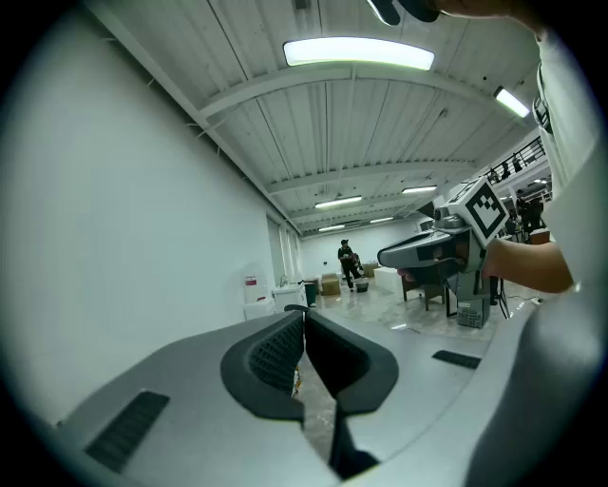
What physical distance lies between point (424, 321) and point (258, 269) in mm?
2839

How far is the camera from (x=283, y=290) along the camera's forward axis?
110.51 inches

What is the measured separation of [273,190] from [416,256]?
3230mm

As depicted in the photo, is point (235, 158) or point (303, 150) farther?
point (303, 150)

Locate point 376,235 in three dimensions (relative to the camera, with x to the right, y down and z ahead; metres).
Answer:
(3.115, -0.238, 5.916)

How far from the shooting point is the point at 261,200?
3215 mm

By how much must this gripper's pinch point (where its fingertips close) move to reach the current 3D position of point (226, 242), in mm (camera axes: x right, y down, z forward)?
(-993, -38, 1557)

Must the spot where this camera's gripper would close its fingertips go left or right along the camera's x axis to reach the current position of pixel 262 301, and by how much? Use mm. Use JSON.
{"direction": "left", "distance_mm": 552}

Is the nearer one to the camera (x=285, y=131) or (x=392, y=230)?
(x=285, y=131)

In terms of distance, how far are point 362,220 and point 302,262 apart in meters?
3.063

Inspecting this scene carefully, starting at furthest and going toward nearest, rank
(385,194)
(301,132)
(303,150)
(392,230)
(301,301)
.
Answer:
(392,230) > (385,194) > (301,301) > (303,150) > (301,132)

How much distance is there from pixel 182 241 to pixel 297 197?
338.6 centimetres

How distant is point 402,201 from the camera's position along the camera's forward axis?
5.049 m

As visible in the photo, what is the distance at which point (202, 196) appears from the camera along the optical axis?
134.3 centimetres

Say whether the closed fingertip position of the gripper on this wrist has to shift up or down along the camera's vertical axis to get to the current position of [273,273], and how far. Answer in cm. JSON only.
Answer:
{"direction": "down", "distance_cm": 65.2}

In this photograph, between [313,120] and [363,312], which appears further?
[363,312]

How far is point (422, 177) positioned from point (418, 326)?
4.257m

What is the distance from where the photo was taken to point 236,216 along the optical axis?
2.003m

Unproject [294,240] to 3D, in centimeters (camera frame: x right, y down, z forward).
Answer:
(-46.1, -2.8, 578.4)

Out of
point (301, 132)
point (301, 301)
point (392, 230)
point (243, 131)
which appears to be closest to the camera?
point (243, 131)

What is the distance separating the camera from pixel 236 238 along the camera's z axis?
1.892 metres

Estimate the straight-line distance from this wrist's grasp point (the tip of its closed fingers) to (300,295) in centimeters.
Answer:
306.4

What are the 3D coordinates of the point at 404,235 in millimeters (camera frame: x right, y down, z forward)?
(4452, -245, 5750)

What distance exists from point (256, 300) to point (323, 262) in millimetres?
4578

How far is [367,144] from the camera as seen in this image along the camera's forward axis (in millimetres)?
2229

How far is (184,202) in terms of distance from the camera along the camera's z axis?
1090mm

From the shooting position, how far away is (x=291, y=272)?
196.04 inches
